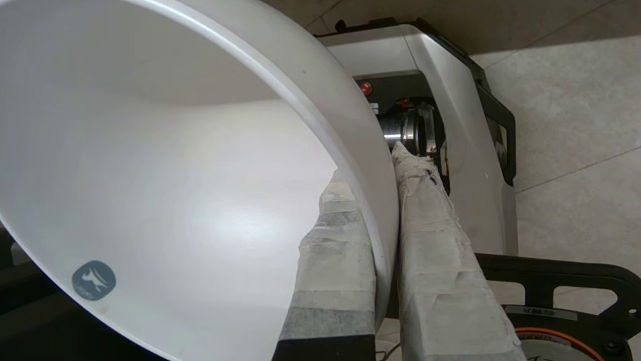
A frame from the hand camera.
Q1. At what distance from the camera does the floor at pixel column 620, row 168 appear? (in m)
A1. 1.010 metres

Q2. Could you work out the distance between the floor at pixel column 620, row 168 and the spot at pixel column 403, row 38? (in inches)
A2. 25.1 inches

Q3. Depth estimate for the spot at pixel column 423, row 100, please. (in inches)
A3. 36.0 inches

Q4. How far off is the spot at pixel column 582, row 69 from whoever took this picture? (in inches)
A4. 37.8 inches

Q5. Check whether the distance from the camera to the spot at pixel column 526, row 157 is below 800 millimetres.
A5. Nope

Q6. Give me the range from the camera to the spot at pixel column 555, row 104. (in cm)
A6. 101.4 centimetres

